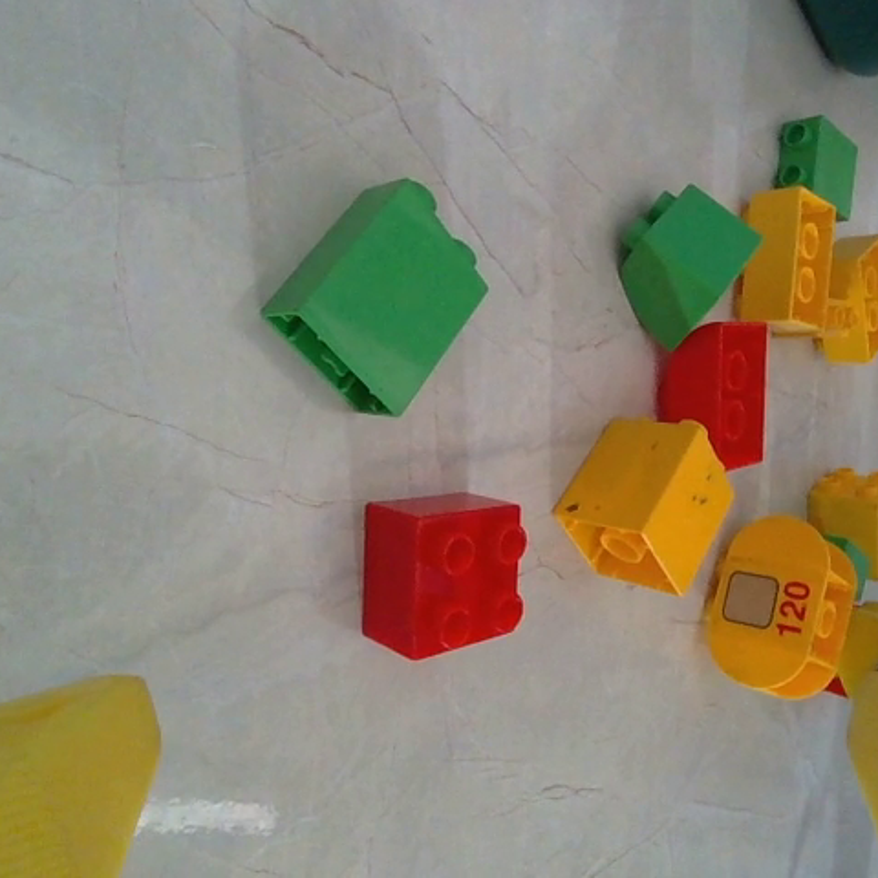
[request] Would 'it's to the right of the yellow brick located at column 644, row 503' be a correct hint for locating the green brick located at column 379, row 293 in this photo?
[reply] no
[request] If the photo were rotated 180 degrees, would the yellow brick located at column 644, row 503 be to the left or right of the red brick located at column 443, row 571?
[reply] left
